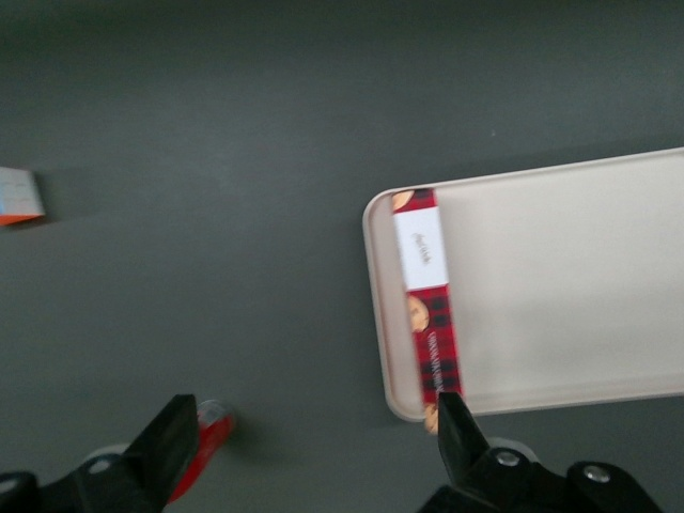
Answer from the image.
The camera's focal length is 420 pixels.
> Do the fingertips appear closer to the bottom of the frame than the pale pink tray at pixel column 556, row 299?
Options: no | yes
yes
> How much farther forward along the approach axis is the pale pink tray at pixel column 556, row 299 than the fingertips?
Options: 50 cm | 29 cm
29 cm
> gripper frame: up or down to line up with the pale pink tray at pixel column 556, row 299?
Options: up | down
down
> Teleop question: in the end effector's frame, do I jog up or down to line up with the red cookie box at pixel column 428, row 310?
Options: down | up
down
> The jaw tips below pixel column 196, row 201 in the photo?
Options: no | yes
yes
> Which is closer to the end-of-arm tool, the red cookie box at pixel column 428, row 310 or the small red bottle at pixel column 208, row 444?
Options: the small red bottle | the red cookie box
the red cookie box
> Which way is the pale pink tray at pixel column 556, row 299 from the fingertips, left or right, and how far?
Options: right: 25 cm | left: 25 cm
right: 25 cm
